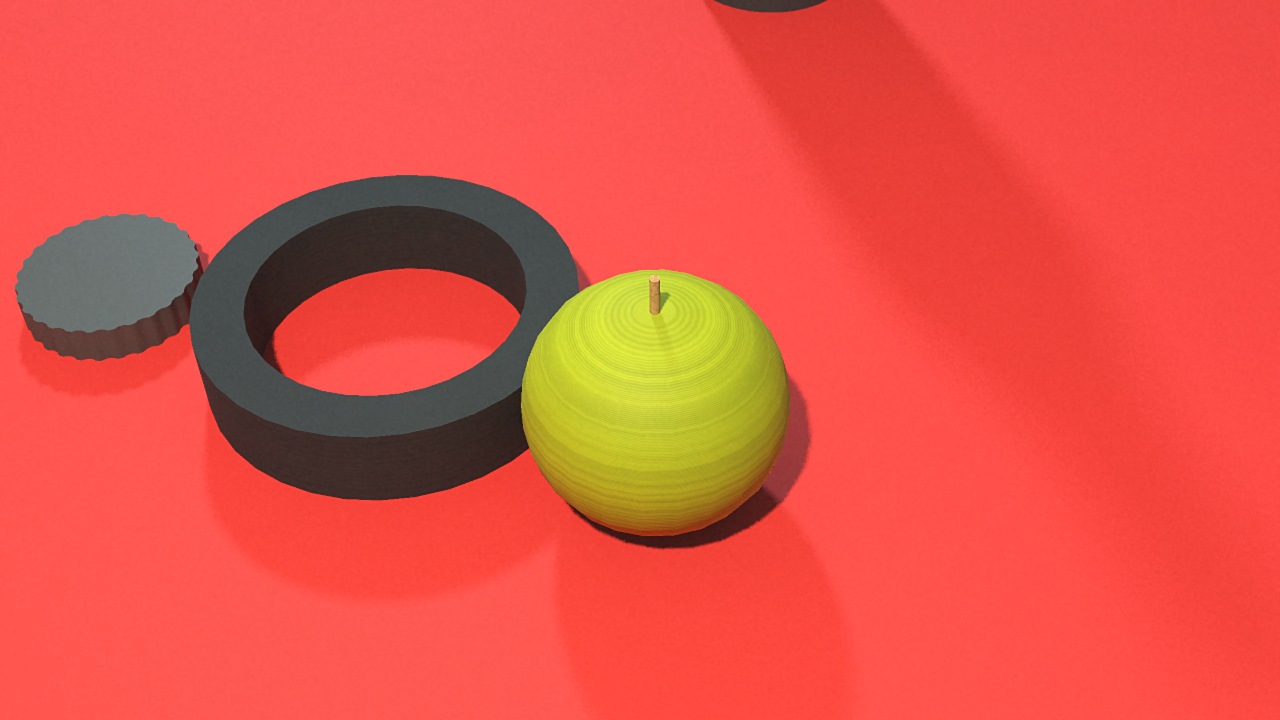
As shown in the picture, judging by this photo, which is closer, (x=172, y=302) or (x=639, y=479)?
(x=639, y=479)

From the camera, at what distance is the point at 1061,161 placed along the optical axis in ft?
1.65

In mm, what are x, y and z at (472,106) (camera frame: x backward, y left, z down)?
(-529, 56, -85)

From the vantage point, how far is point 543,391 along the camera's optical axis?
0.37 m

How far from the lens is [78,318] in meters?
0.44

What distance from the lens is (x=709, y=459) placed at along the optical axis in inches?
14.18

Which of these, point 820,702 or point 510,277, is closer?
point 820,702

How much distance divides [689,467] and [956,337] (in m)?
0.12

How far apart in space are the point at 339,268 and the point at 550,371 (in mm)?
120

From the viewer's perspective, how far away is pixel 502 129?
1.704 ft

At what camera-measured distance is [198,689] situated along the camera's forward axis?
366 millimetres

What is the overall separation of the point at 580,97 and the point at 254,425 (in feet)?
0.61

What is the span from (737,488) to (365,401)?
0.10 m

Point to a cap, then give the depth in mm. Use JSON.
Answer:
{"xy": [109, 286], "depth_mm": 450}

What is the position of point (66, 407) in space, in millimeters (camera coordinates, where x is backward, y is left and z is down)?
(-432, 157, 13)

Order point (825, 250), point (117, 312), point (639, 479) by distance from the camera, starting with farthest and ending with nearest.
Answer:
point (825, 250) > point (117, 312) > point (639, 479)

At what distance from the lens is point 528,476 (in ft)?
1.35

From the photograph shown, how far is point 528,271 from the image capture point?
0.43m
